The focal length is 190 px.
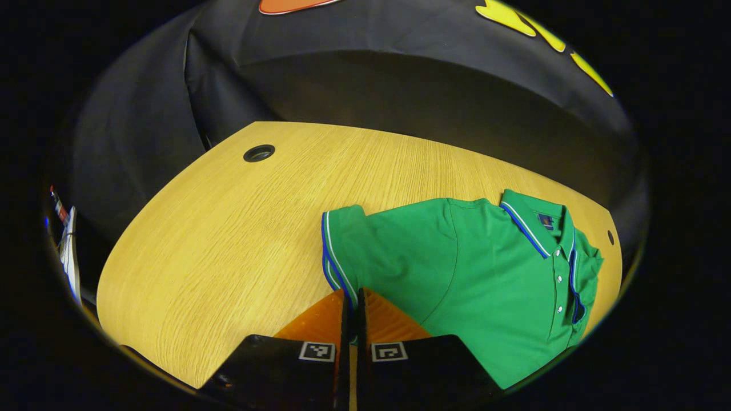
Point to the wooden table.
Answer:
[228,240]

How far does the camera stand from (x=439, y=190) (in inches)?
10.07

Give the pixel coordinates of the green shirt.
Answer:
[485,273]

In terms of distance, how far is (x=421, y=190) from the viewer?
254mm

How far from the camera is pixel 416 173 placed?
0.915 feet

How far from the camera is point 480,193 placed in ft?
0.83

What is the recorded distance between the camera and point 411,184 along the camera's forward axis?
0.26 m
